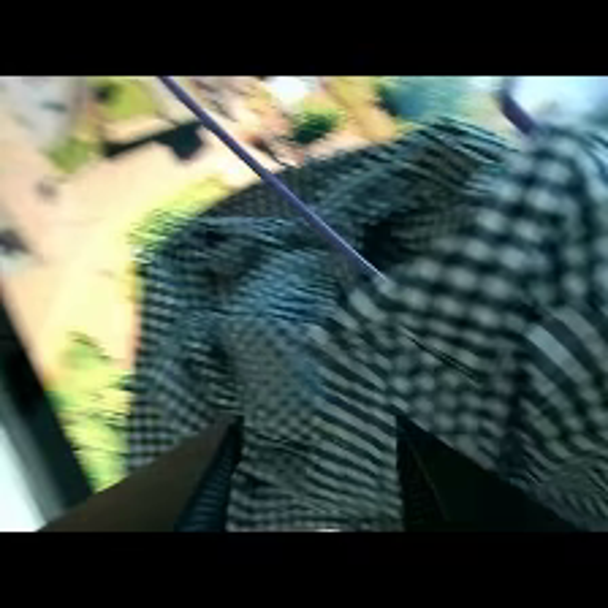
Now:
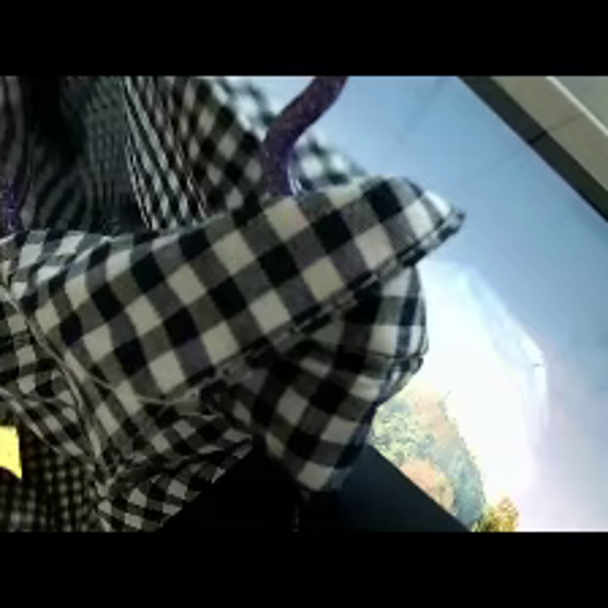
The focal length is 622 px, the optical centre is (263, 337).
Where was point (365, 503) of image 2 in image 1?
on the gripper
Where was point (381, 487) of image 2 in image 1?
on the gripper
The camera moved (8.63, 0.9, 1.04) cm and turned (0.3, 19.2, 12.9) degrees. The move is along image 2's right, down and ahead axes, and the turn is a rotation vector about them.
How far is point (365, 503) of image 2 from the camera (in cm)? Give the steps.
Match in image 1: it moves with the camera, so can't triangulate
Depth by eye: about 11.3 cm
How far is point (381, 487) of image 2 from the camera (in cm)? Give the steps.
Match in image 1: it moves with the camera, so can't triangulate
Depth by eye: about 11.9 cm
